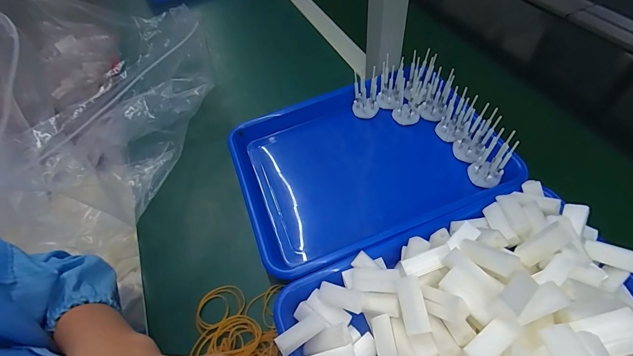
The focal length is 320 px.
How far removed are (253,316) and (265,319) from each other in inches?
0.54

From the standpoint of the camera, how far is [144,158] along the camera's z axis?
471 mm

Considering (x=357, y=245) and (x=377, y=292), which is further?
(x=357, y=245)

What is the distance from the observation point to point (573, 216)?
295 millimetres

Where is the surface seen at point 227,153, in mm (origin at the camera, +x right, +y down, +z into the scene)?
(-128, -36, 463)

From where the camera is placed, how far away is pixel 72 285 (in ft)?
0.955

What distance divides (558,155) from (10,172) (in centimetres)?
182.7

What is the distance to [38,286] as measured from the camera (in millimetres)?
267

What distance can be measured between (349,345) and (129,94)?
460 mm

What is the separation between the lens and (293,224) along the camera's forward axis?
1.265 ft

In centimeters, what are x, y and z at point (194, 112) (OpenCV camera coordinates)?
(-19.2, -10.3, 50.5)

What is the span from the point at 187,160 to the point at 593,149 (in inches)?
62.53

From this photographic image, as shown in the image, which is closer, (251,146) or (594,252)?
(594,252)

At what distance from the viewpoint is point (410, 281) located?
0.926ft

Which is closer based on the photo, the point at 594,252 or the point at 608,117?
the point at 594,252

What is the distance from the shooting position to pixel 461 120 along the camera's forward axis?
1.379 ft

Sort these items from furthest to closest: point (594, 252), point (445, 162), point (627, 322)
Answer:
point (445, 162), point (594, 252), point (627, 322)

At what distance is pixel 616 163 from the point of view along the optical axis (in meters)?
1.345

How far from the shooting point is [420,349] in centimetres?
25.7

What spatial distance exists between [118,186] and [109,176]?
0.020m

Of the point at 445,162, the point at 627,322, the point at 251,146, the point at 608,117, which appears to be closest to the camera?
the point at 627,322

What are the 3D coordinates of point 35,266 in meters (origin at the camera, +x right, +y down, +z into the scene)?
(-0.237, 0.075, 0.273)

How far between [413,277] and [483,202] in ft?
0.439
